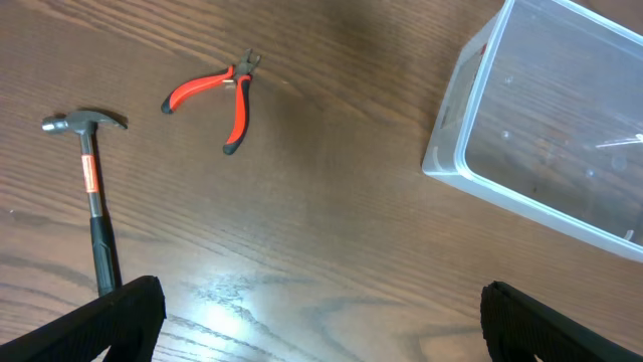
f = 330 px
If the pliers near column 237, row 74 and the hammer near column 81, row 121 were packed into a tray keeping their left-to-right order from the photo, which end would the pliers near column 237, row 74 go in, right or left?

right

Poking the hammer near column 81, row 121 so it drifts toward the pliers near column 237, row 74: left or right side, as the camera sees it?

left

